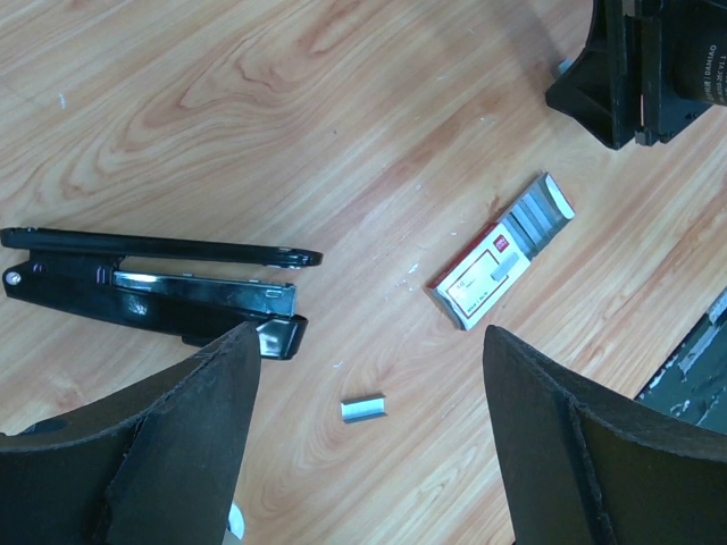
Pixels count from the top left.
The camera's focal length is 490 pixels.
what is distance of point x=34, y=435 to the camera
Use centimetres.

Roughly 6.9 centimeters

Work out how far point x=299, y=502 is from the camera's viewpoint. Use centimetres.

Roughly 30.6 centimeters

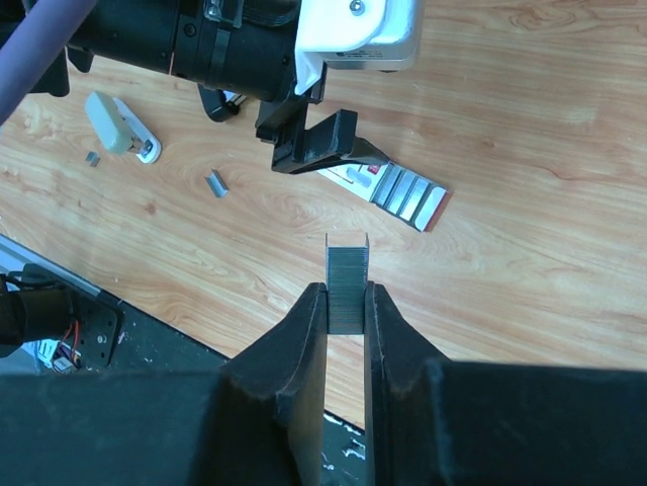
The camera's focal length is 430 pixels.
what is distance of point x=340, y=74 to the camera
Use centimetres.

Roughly 39.6 centimeters

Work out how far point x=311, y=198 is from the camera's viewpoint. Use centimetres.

Roughly 40.8 centimeters

